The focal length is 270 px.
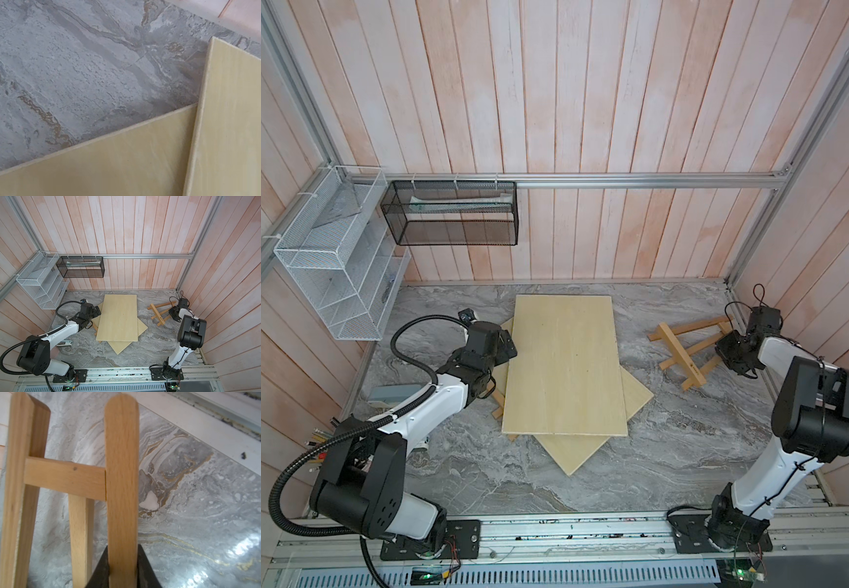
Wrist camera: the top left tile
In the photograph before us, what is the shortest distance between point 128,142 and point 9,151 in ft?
0.331

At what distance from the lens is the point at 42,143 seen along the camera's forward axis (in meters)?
0.237

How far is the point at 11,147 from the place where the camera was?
228mm

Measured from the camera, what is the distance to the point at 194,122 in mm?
245

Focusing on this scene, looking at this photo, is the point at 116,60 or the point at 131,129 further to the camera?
the point at 116,60

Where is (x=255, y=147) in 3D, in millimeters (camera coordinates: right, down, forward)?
(105, 40, 228)

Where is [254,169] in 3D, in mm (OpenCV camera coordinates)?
(100, 55, 216)

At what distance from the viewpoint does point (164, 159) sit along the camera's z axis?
22.0cm

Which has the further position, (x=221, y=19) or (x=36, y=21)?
(x=221, y=19)

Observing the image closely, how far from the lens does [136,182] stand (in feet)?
0.674

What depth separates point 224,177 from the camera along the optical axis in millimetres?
205

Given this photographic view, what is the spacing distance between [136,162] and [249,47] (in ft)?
0.819

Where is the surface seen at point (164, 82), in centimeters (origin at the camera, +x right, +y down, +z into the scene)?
(3.7, -1.4, 31.0)

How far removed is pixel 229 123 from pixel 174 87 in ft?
0.294

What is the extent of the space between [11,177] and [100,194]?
0.212 feet

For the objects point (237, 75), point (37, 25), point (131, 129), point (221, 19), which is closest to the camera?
point (131, 129)

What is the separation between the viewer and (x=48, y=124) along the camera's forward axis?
24.7 cm

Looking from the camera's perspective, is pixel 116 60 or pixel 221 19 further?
pixel 221 19

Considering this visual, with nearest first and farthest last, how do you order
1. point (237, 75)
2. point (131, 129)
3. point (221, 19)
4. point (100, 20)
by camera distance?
point (131, 129), point (237, 75), point (100, 20), point (221, 19)

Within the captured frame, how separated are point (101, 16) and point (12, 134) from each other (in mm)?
170

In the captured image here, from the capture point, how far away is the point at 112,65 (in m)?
0.303

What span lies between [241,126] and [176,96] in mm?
86

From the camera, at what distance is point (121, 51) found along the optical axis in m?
0.317
